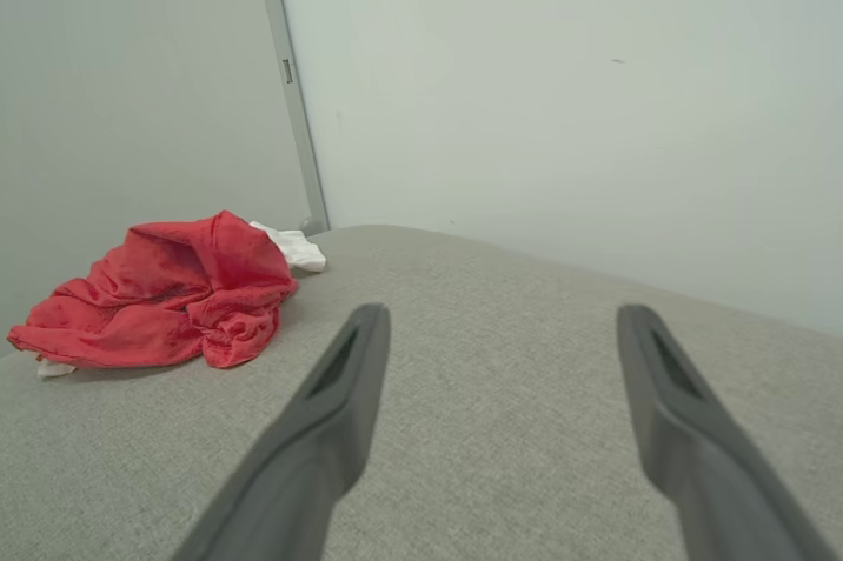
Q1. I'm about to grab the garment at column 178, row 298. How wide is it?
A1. 9.6 cm

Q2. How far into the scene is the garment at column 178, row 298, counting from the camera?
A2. 40.5 cm

